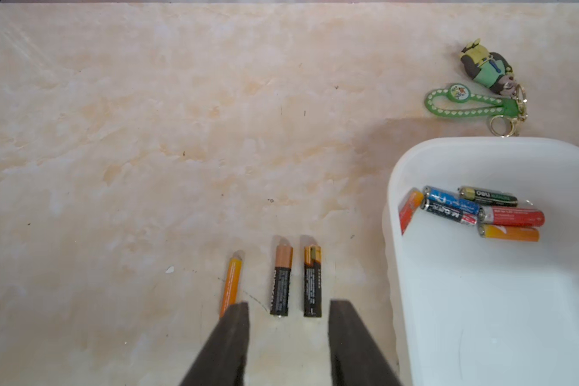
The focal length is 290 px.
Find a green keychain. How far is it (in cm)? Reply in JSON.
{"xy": [507, 109], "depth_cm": 29.6}
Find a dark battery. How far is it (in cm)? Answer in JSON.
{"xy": [312, 287], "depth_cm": 22.3}
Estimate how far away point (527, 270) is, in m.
0.234
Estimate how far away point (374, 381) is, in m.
0.062
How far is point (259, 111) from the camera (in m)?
0.314
